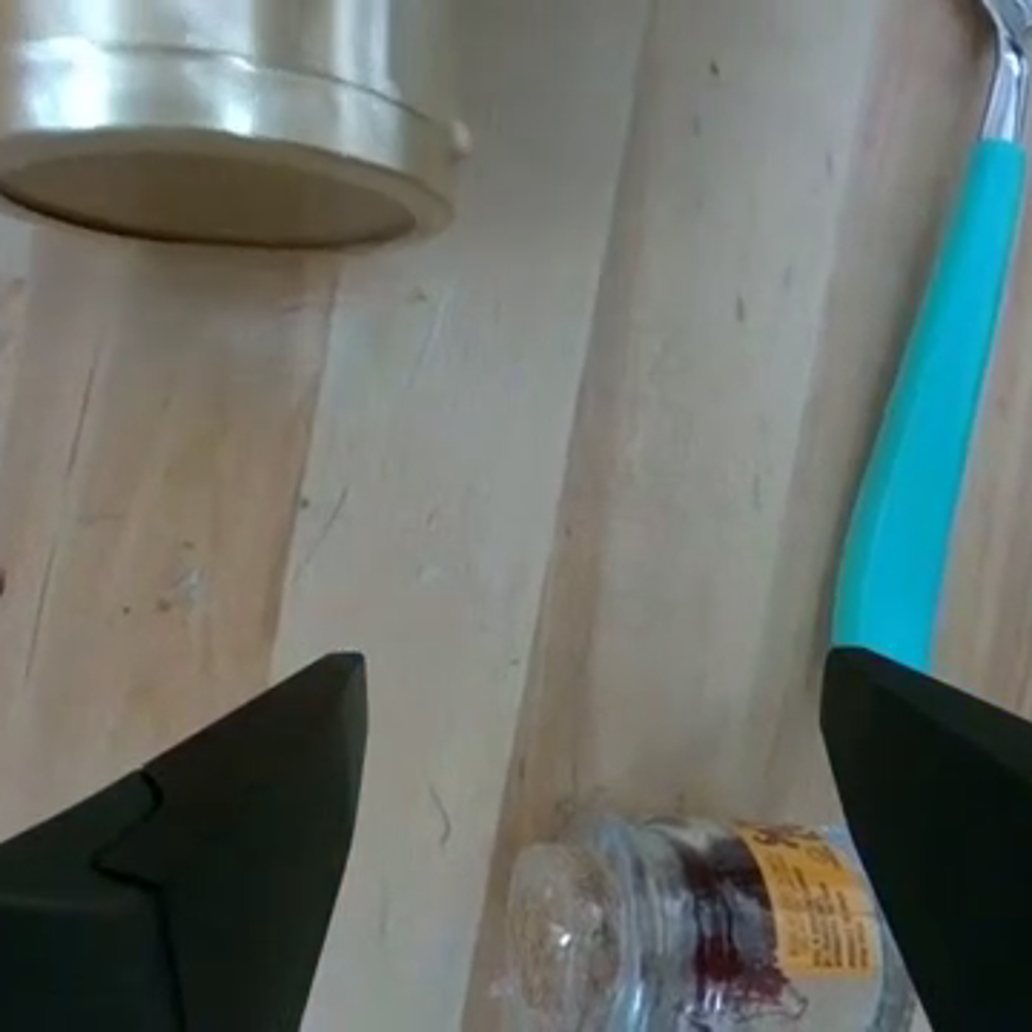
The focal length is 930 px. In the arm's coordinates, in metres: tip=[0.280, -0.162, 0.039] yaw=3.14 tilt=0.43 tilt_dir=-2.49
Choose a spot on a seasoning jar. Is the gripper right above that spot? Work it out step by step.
Seasoning jar: pixel (695, 927)
Where the gripper would land: (472, 610)
Offset right in the image ≈ 0.024 m
Offset up in the image ≈ -0.043 m
Image right, in the arm's axes = (cos(yaw), sin(yaw)) = (cos(3.14), sin(3.14)) = (-1.000, 0.002)
Image up, in the arm's axes = (-sin(yaw), cos(yaw)) = (-0.002, -1.000)
Move = offset right × image right + offset up × image up = 0.024 × (-1.000, 0.002) + (-0.043) × (-0.002, -1.000) = (-0.024, 0.043) m
Target = tip + move = (0.280, -0.162) + (-0.024, 0.043) = (0.256, -0.119) m
Distance to move = √((-0.024)² + 0.043²) = 0.049 m
Lined up (within 0.02 m)? 0.049 ≥ 0.02, so no
